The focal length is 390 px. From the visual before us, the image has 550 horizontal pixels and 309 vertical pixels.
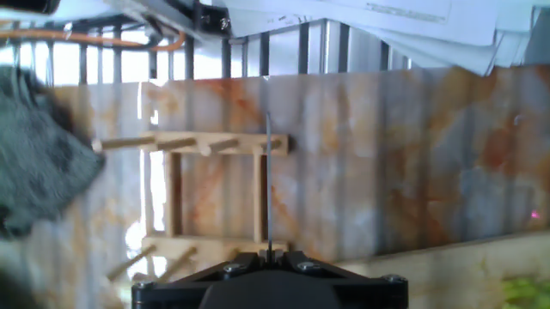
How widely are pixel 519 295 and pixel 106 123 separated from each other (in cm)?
44.5

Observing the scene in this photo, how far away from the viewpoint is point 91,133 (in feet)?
1.40

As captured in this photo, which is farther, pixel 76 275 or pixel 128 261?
pixel 76 275

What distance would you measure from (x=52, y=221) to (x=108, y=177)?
0.09 m

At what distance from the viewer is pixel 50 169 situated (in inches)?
15.92

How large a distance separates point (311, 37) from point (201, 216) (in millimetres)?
219

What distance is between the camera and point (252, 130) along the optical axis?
1.316 feet

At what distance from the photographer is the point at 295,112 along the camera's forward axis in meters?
0.39

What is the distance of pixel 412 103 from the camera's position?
0.38 m

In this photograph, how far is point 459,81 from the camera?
370mm

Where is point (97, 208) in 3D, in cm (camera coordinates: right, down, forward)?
(-20.0, 6.3, 43.2)

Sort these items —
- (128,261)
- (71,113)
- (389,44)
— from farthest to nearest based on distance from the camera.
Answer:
(71,113) → (128,261) → (389,44)

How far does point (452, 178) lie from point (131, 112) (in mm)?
337

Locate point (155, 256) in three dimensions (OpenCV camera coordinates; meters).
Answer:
(-0.131, 0.113, 0.418)

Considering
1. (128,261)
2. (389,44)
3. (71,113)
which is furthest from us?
(71,113)

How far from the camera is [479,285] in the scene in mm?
366

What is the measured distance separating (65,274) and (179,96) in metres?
0.24

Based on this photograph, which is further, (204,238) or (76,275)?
(76,275)

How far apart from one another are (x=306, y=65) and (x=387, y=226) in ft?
0.59

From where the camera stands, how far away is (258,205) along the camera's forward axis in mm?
396

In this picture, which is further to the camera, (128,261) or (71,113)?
(71,113)

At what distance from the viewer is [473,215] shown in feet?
1.24

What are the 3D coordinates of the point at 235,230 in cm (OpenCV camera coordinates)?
(-4.5, 8.4, 41.2)
